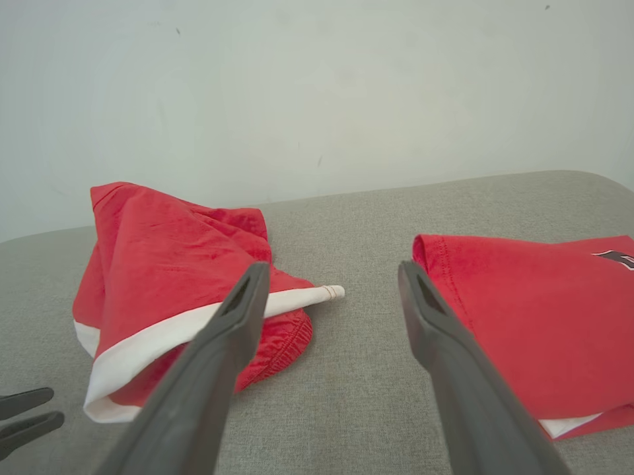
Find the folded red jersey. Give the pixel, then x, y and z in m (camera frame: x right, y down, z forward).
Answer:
(556,316), at (0.158, 0.053, 0.199)

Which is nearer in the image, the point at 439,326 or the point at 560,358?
the point at 439,326

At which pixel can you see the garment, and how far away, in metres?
(167,264), 0.237 metres

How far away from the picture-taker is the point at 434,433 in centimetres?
19.1

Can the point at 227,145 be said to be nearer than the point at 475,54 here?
No

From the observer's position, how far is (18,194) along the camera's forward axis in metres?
0.718

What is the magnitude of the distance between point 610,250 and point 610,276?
0.064 meters

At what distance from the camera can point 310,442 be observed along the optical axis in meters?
0.203

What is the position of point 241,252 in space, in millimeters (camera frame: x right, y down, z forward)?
(-63, 12, 276)

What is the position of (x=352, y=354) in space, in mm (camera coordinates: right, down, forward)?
(27, 88, 240)

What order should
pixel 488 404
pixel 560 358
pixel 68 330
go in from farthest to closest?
pixel 68 330, pixel 560 358, pixel 488 404

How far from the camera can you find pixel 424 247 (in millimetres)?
251

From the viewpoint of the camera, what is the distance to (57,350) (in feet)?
0.983

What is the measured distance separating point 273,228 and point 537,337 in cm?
30.0

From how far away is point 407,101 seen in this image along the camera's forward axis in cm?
52.8

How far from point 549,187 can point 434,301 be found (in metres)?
0.420

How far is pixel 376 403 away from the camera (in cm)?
21.1

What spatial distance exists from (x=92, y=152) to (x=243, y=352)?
72.0cm

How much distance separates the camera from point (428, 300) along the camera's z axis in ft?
0.300
